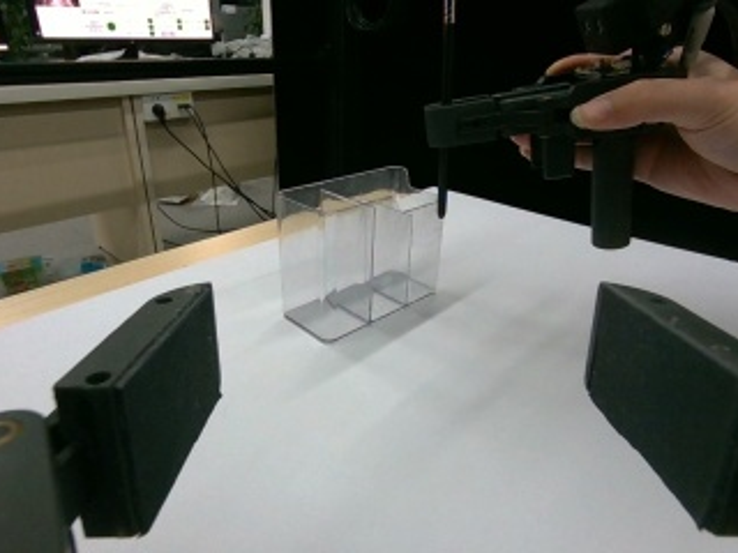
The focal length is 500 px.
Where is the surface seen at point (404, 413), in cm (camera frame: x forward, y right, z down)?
(30.4, 2.2, 8.3)

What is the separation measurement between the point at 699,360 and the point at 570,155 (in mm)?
249

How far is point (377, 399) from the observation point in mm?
315

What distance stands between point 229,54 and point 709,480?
2143mm

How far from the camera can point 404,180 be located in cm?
42.9

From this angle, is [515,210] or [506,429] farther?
[515,210]

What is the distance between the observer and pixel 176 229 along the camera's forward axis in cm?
208.7

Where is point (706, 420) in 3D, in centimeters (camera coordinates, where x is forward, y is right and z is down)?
(7.0, 4.8, 2.0)

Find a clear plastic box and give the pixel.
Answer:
(360, 252)

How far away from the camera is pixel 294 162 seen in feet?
5.212

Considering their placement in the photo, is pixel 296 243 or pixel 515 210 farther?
pixel 515 210

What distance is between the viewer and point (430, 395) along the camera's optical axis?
1.054 feet

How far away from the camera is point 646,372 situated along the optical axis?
0.083m

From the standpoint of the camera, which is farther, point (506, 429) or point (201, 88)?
point (201, 88)

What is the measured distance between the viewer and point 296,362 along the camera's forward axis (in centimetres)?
34.7

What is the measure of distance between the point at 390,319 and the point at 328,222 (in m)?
0.113

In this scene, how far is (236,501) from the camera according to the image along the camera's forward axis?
0.243m

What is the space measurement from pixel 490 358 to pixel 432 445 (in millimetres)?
100

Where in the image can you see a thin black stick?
[443,173]
